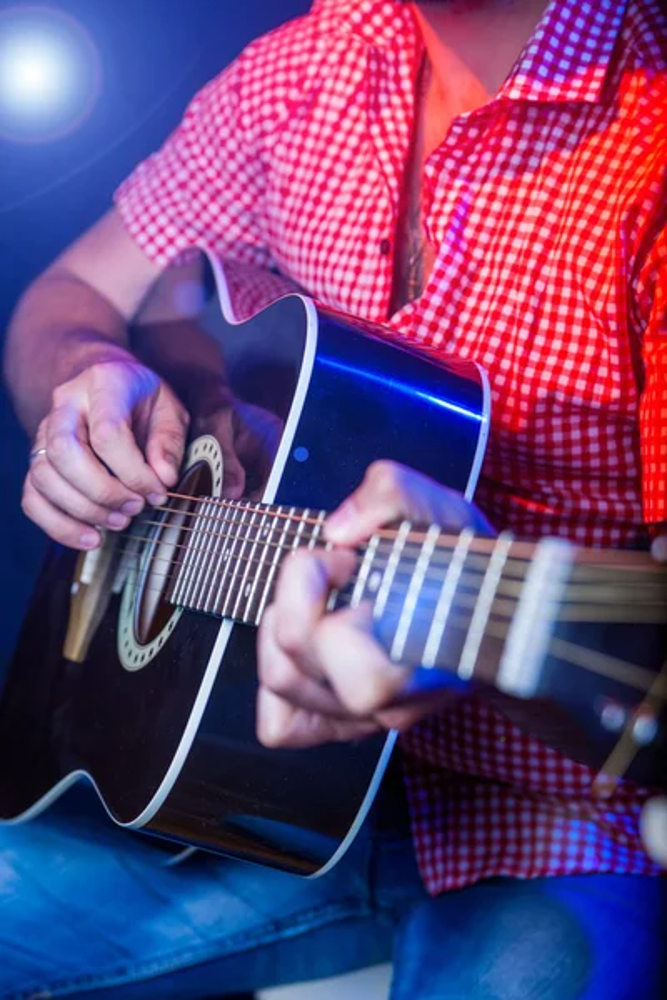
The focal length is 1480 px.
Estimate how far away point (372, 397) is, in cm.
60.4
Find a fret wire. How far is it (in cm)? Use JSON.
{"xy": [484, 605], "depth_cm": 46.9}
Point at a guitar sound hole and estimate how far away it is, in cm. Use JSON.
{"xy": [169, 554], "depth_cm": 67.6}
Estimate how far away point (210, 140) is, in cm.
85.8
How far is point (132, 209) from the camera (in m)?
0.887
